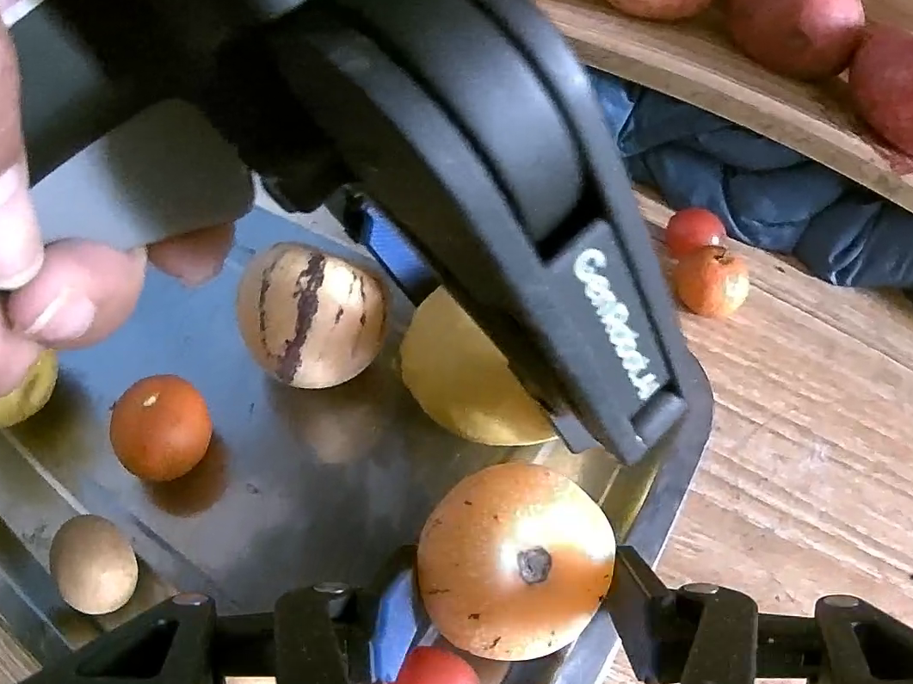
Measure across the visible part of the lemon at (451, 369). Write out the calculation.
Actual span ≈ 4.6 cm
Endpoints: (411, 322), (516, 445)
Span in the image = √((516 − 411)² + (445 − 322)²) = 162 px
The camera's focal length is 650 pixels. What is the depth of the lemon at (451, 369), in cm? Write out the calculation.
Depth = focal length × actual span ÷ span in the image = 650 × 4.6 ÷ 162 = 18.5 cm
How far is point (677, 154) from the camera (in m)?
0.278
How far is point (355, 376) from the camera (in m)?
0.198
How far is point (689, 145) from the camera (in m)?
0.274
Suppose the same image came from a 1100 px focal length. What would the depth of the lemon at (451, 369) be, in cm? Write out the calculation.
Depth = focal length × actual span ÷ span in the image = 1100 × 4.6 ÷ 162 = 31.2 cm
